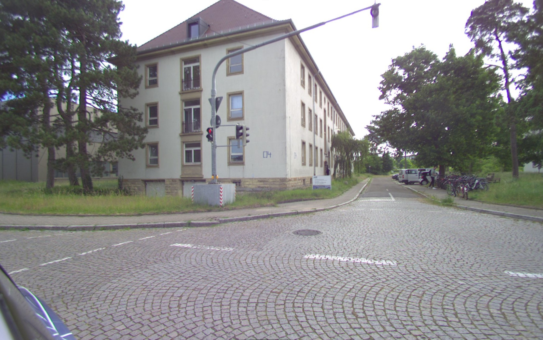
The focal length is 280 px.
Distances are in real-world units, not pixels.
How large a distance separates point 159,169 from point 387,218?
68.3 ft

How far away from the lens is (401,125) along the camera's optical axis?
2582 cm

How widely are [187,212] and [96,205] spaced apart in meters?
3.79

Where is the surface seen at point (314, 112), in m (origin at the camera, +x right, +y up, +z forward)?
(5.16, 6.07, 30.93)

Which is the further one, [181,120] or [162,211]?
[181,120]

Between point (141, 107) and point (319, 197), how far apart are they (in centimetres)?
1853

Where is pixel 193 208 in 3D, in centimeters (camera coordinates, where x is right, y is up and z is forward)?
(-297, -151, 1129)

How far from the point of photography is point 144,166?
83.9 ft

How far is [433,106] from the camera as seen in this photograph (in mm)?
25008

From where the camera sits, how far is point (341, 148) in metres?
37.6

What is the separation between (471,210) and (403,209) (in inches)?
106

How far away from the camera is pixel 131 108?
26149mm

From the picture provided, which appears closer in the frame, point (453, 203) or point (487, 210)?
point (487, 210)

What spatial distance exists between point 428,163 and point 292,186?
1342 centimetres

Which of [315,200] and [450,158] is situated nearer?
[315,200]

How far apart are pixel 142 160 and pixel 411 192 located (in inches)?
899

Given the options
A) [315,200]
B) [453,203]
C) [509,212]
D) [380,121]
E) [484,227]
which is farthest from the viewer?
[380,121]

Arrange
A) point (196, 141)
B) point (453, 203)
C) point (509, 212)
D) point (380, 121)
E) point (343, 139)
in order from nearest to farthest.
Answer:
point (509, 212) < point (453, 203) < point (196, 141) < point (380, 121) < point (343, 139)

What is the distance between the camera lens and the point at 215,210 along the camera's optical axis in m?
11.1

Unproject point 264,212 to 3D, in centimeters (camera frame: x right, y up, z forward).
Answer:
(-9, -162, 1096)

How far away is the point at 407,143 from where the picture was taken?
25.0m

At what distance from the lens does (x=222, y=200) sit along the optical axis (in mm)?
11677

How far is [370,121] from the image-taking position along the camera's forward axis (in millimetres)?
28684
